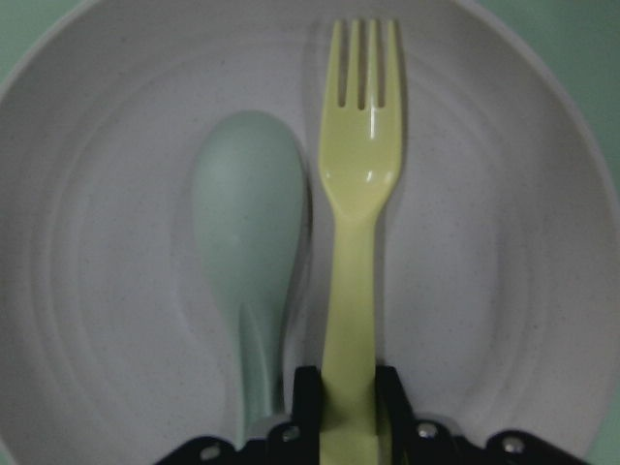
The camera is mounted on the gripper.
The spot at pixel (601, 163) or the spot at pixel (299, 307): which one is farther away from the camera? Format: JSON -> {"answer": "spot at pixel (299, 307)"}
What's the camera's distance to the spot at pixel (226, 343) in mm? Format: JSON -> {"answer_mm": 155}
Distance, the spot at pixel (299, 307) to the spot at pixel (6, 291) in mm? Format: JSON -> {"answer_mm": 96}
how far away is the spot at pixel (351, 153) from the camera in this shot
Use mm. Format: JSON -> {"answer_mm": 137}
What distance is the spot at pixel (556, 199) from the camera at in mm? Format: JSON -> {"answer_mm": 127}
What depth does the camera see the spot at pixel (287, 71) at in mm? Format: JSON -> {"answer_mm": 139}
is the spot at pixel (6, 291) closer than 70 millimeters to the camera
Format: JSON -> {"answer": false}
